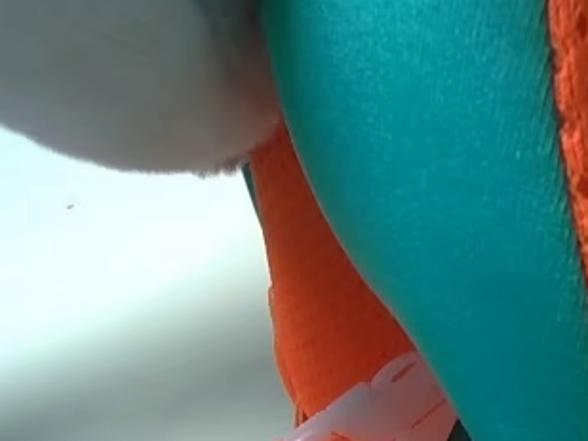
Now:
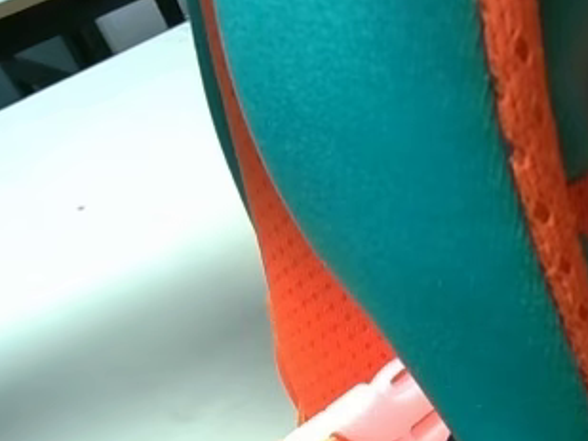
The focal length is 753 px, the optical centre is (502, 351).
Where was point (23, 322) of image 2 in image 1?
[20, 339]
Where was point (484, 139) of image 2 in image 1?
moved
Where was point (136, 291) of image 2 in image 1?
[130, 306]
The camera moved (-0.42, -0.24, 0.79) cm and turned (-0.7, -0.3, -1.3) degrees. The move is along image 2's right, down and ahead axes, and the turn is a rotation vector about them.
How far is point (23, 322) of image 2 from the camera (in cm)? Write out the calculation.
Same point in image 1: (20, 339)
Lens distortion: too large to triangulate
Estimated depth ≈ 41.4 cm
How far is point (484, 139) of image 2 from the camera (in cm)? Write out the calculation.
Same point in image 1: it moved, so can't triangulate
Estimated depth ≈ 6.1 cm
